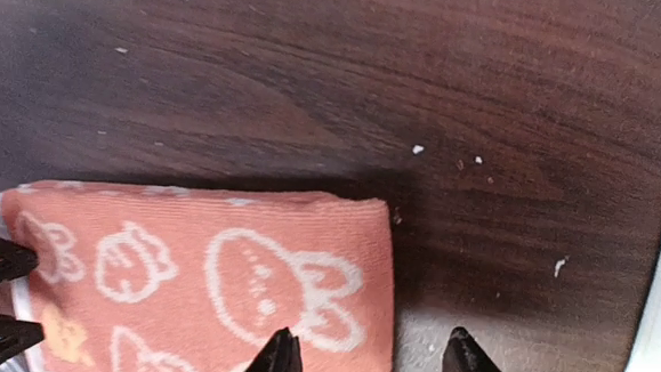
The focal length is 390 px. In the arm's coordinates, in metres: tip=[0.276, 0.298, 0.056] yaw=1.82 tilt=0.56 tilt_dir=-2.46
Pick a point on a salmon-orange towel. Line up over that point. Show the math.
Salmon-orange towel: pixel (161, 285)
Spot straight below the gripper: (388, 317)
Gap right in the picture ≈ -0.101 m
Gap up in the picture ≈ -0.003 m
Picture right, in the arm's axes = (cos(yaw), sin(yaw)) = (cos(1.82), sin(1.82)) = (-0.247, 0.969)
Picture up, in the arm's axes = (-sin(yaw), cos(yaw)) = (-0.969, -0.247)
Move = gap right × picture right + gap up × picture up = -0.101 × (-0.247, 0.969) + (-0.003) × (-0.969, -0.247) = (0.028, -0.097) m
Target = tip + move = (0.276, 0.298) + (0.028, -0.097) = (0.304, 0.201) m
Length of the move = √(0.028² + (-0.097)²) = 0.101 m
Lined up before moving (within 0.02 m)? 0.101 ≥ 0.02, so no
